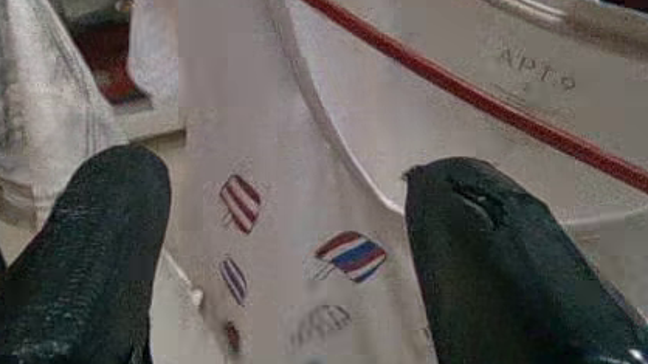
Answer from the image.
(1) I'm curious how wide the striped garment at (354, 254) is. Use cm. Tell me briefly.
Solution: roughly 2.7 centimeters
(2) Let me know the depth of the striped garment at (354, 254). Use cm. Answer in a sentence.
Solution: Its depth is about 30.9 centimeters.
